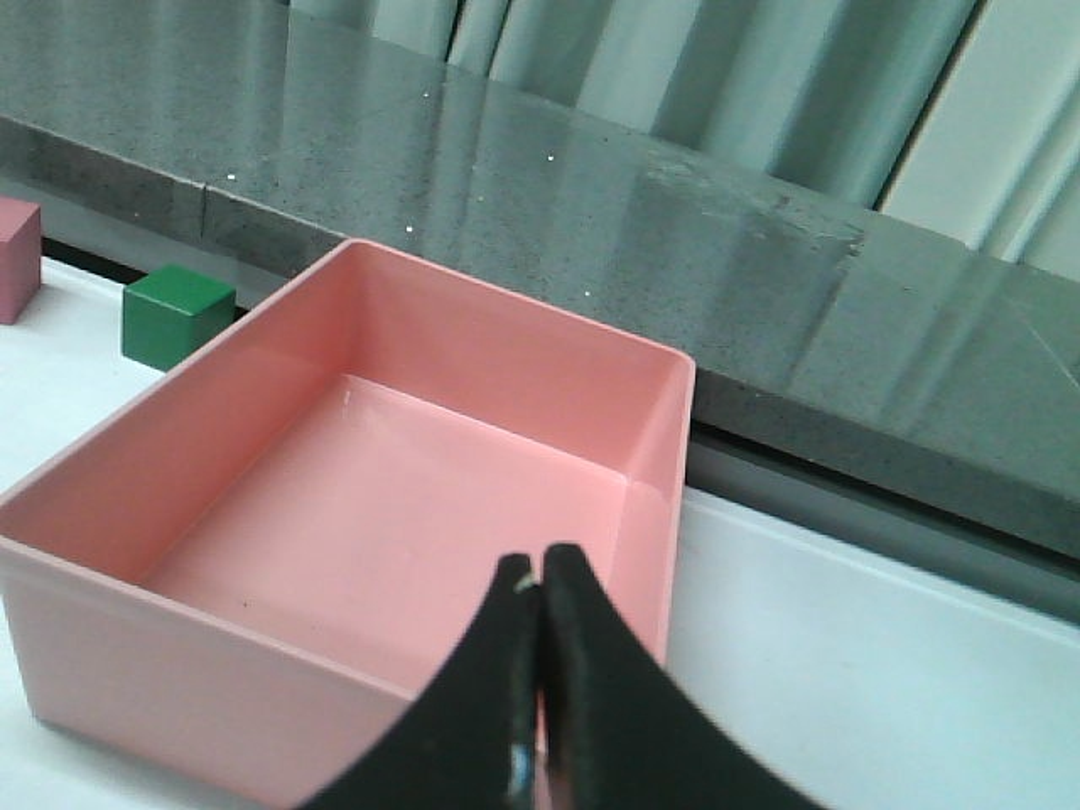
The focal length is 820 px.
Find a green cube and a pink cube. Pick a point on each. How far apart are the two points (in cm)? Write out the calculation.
Green cube: pixel (178, 307), depth ~ 50.9 cm
Pink cube: pixel (21, 218), depth ~ 52.7 cm
Offset across the image ~ 12.2 cm
Depth offset = 52.7 - 50.9 = 1.8 cm
Straight-line distance = sqrt(offset across the image**2 + depth offset**2) = sqrt(12.2**2 + 1.8**2) = 12.3 cm
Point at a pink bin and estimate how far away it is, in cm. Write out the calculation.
Location: (253, 564)
Opposite edges: (15, 648), (692, 370)
Apparent size = sqrt((692 - 15)**2 + (648 - 370)**2) = 732 px
Real size ~ 36.5 cm
Distance = focal length * real size / apparent size = 820 * 36.5 / 732 = 40.9 cm
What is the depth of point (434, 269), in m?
0.523
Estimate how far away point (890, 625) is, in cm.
51.6
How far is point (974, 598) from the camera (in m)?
0.563
